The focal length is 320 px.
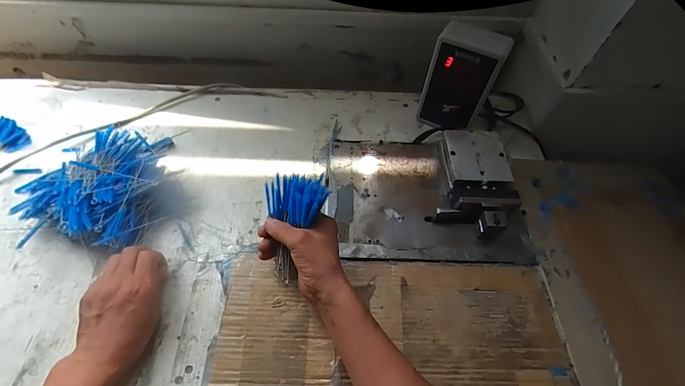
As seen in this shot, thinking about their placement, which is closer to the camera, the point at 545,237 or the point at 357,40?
the point at 545,237

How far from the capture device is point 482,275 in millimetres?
464

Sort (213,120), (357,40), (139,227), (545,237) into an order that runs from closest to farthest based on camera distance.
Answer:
(139,227) → (545,237) → (213,120) → (357,40)

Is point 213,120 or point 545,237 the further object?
point 213,120

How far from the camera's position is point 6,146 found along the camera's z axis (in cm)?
55.6

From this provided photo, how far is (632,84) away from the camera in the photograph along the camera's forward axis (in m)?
0.539

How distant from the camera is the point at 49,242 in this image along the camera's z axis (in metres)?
0.471

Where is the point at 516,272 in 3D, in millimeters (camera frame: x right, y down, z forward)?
(257, 117, 467)

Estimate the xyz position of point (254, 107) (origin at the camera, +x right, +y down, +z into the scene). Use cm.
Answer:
(-18.2, -17.6, 65.3)

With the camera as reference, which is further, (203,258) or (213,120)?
(213,120)

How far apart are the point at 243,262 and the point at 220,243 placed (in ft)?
0.166

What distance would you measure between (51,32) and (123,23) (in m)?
0.169

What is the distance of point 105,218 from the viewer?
43.1 centimetres

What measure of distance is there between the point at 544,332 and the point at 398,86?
2.064 feet

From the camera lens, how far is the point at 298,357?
15.60 inches

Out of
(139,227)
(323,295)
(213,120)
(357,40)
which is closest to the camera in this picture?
(323,295)

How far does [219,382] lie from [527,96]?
741 mm

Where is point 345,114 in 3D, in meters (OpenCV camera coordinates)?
(0.006, -0.161, 0.649)

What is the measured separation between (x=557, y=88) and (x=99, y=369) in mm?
783

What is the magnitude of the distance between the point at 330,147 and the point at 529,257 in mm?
372

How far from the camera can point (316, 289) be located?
0.367 m

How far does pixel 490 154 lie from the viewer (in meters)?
0.537

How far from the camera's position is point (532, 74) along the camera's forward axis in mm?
649
